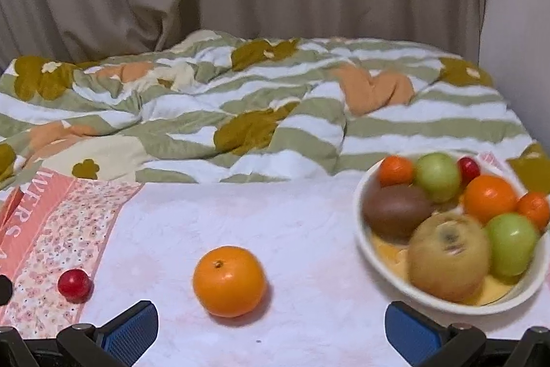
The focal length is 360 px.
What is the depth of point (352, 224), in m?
0.348
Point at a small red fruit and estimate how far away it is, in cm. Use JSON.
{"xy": [74, 284], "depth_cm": 30.7}
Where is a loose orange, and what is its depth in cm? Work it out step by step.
Position in the image: (229, 281)
Edges: (214, 249), (244, 316)
Size in the image = sqrt((244 - 214)^2 + (316 - 249)^2) = 73 px
Actual size: about 5.8 cm
Distance from the camera = focal length * actual size / size in the image = 360 * 5.8 / 73 = 28.6 cm
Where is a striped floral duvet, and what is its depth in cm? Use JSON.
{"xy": [215, 115], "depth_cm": 83.8}
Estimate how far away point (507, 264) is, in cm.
26.0
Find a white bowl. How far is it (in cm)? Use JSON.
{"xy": [525, 294], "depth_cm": 23.4}
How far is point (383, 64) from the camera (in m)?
1.003
